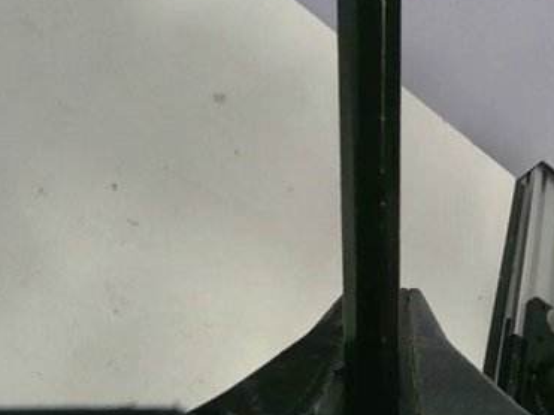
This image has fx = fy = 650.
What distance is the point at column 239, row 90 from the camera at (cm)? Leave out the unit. 58.3
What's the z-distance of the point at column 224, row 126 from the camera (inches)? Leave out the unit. 21.8
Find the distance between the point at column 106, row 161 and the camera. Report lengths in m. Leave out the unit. 0.487
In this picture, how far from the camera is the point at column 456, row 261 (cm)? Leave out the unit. 60.8
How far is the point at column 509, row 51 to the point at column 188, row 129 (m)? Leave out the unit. 0.373
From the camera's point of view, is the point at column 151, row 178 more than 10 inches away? yes
